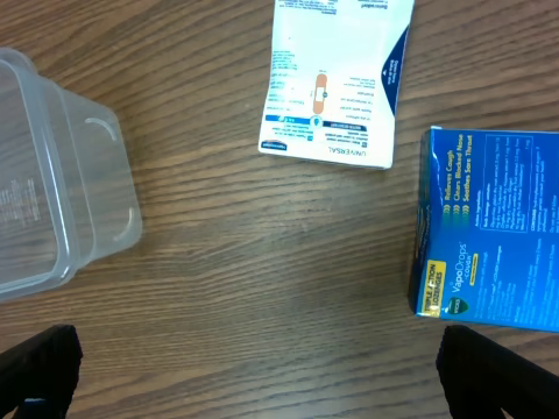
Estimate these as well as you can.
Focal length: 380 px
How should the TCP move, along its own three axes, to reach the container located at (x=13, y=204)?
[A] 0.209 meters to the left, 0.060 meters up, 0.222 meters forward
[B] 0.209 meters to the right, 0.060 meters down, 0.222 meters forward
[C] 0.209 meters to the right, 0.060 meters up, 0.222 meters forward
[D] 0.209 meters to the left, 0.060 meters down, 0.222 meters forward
[D] 0.209 meters to the left, 0.060 meters down, 0.222 meters forward

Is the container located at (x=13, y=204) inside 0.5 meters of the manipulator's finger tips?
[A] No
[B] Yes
[B] Yes

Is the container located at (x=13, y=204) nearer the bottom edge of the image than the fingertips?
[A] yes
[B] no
[B] no

